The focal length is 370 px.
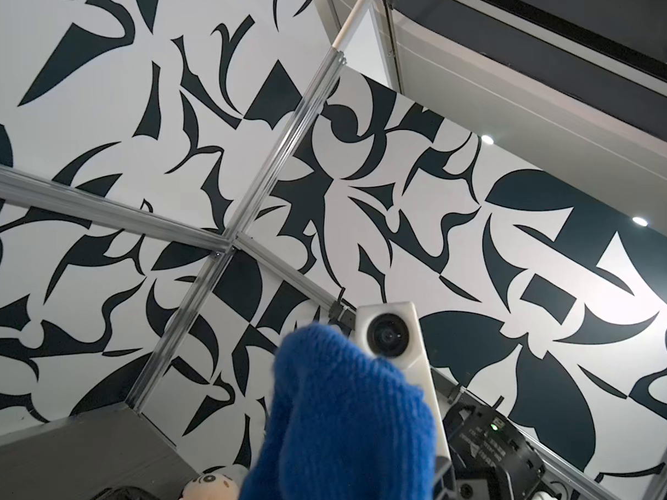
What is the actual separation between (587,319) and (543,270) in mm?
125

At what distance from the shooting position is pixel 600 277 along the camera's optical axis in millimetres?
716

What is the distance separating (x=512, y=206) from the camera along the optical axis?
0.791m

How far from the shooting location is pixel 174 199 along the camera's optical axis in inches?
30.40

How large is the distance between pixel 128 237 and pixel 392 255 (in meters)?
0.535

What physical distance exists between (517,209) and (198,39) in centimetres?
68.9

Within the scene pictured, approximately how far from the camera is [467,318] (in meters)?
0.778

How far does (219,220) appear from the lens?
0.922 meters

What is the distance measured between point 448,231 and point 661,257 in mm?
426

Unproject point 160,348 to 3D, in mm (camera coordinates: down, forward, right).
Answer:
(231, 951, -425)

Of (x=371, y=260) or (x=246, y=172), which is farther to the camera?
(x=246, y=172)

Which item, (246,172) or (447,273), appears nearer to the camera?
(447,273)

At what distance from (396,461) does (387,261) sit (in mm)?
788

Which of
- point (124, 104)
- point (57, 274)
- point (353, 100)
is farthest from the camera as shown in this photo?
point (353, 100)

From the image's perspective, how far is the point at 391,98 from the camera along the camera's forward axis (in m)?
0.917

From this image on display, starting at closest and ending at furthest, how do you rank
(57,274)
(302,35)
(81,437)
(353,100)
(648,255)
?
(57,274) → (648,255) → (81,437) → (302,35) → (353,100)

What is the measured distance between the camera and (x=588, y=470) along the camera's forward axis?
2.175 feet

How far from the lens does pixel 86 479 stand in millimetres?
677

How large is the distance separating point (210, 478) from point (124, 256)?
42.7cm

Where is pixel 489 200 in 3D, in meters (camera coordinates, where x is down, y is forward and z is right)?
(-0.105, 0.807, 0.354)

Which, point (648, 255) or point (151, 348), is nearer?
point (648, 255)

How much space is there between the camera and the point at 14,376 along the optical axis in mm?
671

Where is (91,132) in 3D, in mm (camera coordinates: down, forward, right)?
(-160, 579, -351)
